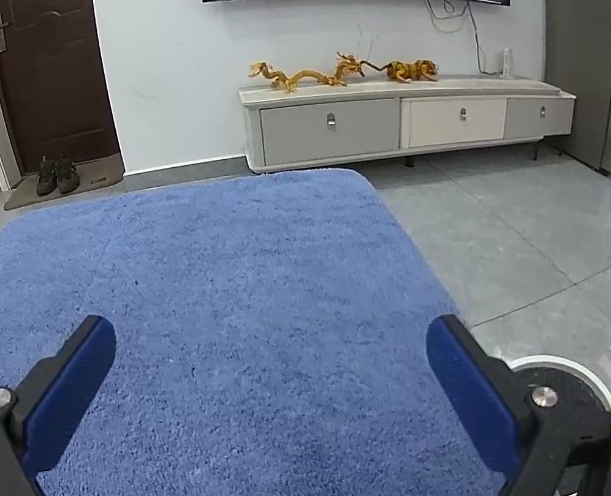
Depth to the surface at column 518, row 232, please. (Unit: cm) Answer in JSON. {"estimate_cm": 123.1}
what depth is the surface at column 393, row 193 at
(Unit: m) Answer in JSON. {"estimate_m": 1.525}
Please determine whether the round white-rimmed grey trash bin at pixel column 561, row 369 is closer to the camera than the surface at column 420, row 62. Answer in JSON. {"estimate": true}
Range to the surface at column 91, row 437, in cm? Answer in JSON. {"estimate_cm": 21.3}
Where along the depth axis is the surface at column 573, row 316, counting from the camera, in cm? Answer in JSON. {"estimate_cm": 86.5}
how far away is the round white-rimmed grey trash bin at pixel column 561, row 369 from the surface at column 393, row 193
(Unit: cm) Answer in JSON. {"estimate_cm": 114.2}
